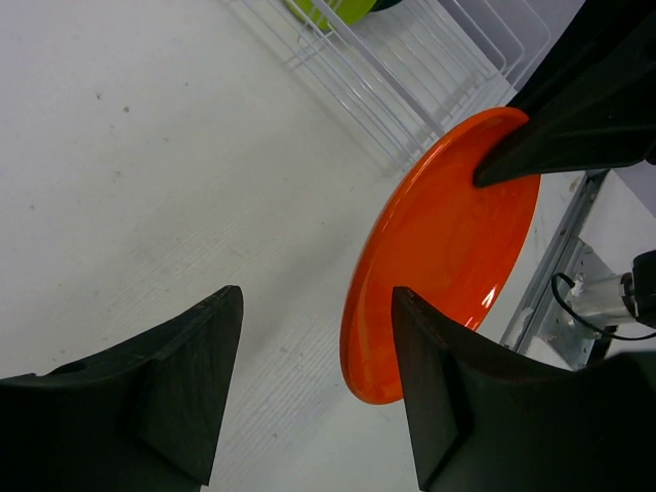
If I'm looking through this camera, how far away is pixel (431, 60)?
[1] 23.8 inches [2] 16.0 inches
1
Report the point-to-point distance between pixel (272, 114) and pixel (90, 108).
[1] 7.2 inches [2] 4.3 inches
1
How far off is pixel (214, 384) from whoever took this picture?
[1] 1.3 inches [2] 4.7 inches [3] 2.0 inches [4] 3.1 inches
2
Pixel (272, 114) nearer to the lens than pixel (90, 108)?
[1] Yes [2] No
2
What's the as-the-crow-flies distance from pixel (606, 78) to pixel (270, 466)?
[1] 14.5 inches [2] 30.5 inches
1
Can you tell how much farther the camera is from pixel (361, 146) than from pixel (606, 78)?
[1] 13.8 inches [2] 6.4 inches
1
Please tell me the depth of pixel (270, 466) as seen from the camera.
[1] 9.6 inches [2] 14.1 inches
2
